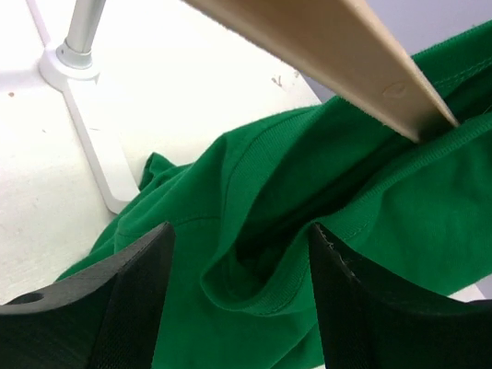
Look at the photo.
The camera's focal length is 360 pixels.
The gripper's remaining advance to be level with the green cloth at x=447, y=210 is 1.9 centimeters.
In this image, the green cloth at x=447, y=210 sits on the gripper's right.
